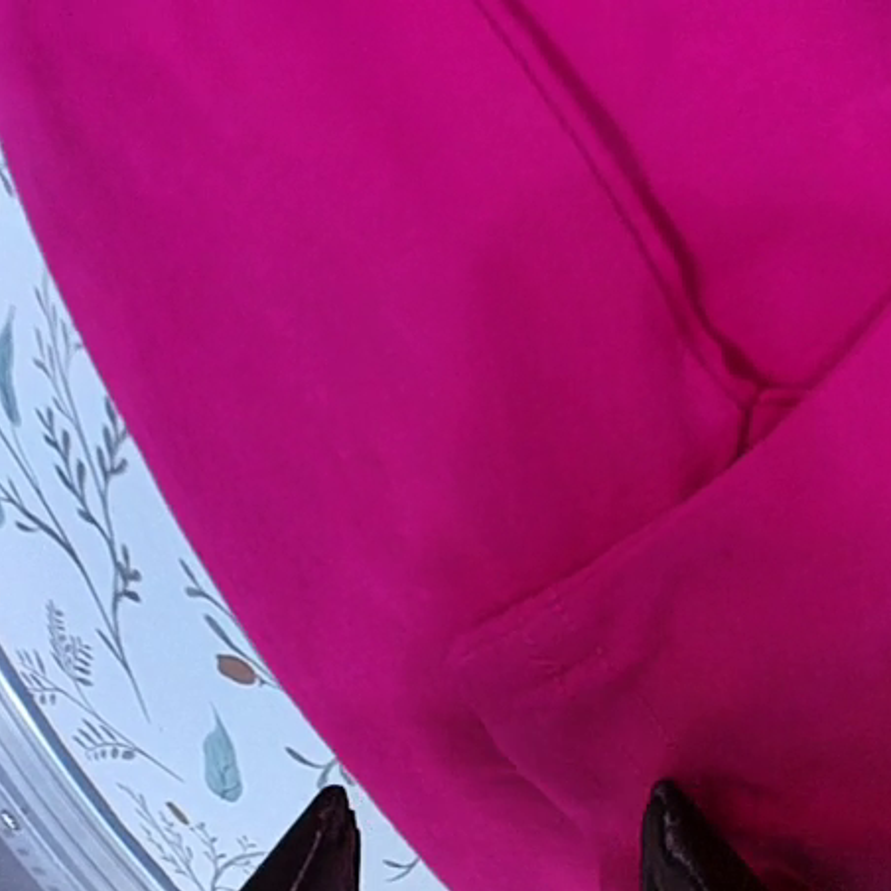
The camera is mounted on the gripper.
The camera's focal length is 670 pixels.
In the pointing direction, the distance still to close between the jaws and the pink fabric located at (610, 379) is 0.7 inches.
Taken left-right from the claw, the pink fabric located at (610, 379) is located 0.5 inches right.
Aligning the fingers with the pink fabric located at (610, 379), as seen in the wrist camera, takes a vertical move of 2.4 inches up.
